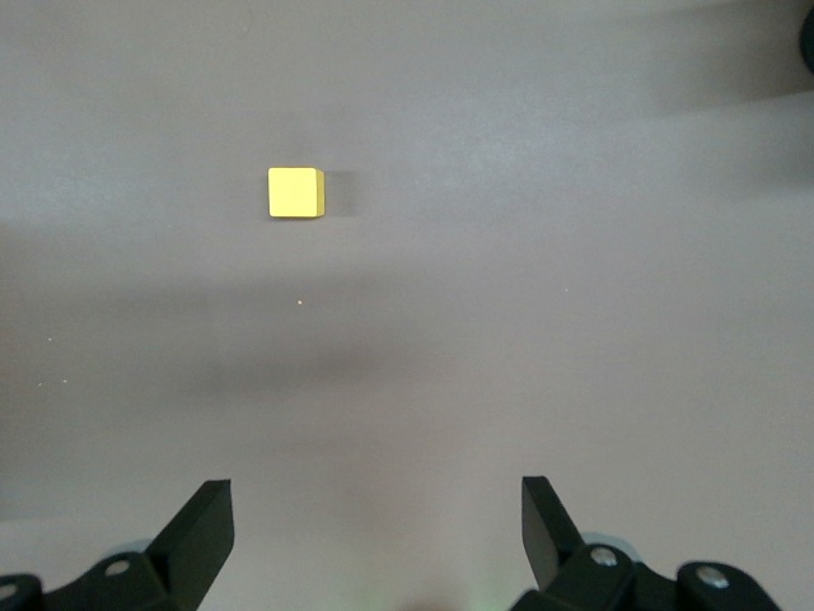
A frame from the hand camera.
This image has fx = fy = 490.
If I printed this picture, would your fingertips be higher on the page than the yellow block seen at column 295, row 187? No.
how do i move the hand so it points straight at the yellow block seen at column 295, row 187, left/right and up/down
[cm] The horizontal and vertical correction to target the yellow block seen at column 295, row 187 is 10.3 cm to the left and 14.2 cm up.
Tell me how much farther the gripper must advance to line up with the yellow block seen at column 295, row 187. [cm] Along the tool axis, the yellow block seen at column 295, row 187 sits beyond the tool tip by 36.0 cm.
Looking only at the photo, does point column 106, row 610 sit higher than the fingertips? No.
